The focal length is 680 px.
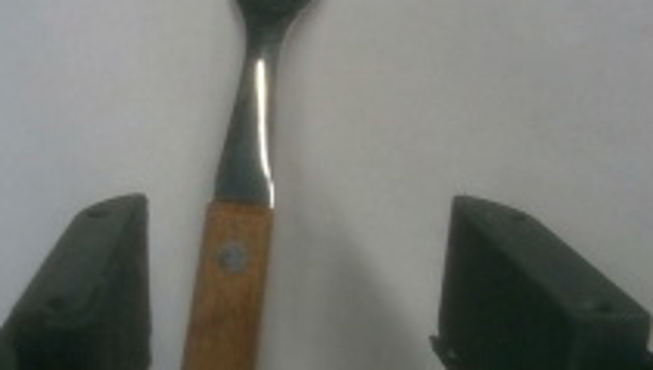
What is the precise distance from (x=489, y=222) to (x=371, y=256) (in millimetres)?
51

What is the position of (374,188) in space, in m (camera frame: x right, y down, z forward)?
(0.010, 0.001, 0.146)

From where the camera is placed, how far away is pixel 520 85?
152 mm

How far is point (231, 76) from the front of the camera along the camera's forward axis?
0.151 m

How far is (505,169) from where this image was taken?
14.8 cm

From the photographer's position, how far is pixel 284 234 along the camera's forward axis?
144 millimetres

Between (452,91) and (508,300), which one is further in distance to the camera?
(452,91)

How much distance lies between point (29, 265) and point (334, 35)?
85mm

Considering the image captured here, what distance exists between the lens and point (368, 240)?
144 mm

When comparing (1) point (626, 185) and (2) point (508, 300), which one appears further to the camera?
(1) point (626, 185)

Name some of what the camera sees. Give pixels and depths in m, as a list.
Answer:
- fork [247,212]: 0.137 m
- desk [586,26]: 0.155 m

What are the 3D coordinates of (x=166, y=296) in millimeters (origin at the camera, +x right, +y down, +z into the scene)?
(-34, 24, 141)

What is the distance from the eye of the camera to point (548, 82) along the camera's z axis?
152 mm

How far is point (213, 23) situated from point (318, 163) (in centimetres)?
4.1

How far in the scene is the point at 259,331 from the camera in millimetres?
132

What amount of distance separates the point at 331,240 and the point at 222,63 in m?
0.047

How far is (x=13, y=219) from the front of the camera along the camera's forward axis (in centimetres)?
14.3

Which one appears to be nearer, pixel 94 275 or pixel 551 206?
pixel 94 275
